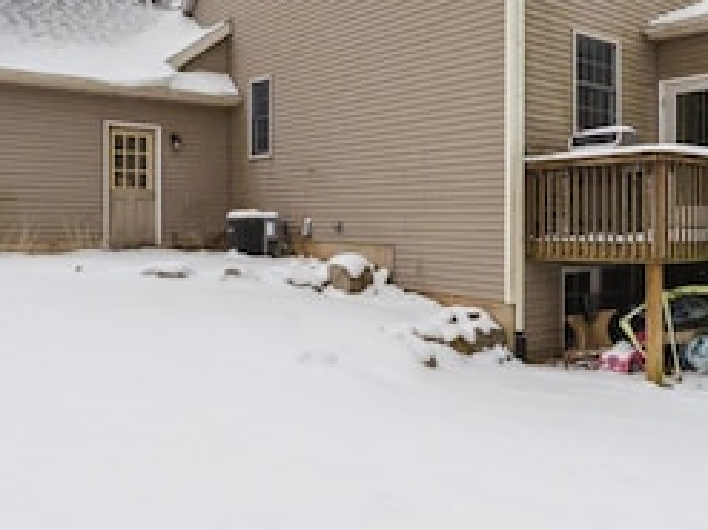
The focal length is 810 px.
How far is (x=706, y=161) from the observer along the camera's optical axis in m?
7.73

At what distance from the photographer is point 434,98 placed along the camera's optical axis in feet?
32.9

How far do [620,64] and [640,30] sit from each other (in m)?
0.69

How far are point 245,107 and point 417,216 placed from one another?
519 centimetres

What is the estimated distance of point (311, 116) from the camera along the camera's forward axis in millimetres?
12431

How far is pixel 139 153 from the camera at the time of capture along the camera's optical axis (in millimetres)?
14184

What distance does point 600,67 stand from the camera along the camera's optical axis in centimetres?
1003

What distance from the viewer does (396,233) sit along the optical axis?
35.2ft

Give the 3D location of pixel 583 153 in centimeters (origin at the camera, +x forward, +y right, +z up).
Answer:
(812, 241, 116)

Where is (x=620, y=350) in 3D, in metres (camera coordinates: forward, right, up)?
(8.30, 2.87, -0.93)

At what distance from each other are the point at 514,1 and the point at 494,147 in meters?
1.65

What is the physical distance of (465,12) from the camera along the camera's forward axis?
31.1 ft

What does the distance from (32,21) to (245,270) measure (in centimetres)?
681

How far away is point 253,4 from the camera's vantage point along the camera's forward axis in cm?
1396

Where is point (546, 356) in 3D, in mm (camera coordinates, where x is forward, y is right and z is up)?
(9205, 2274, -1077)

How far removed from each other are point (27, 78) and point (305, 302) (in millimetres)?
6309

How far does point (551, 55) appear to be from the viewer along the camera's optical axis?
936 cm
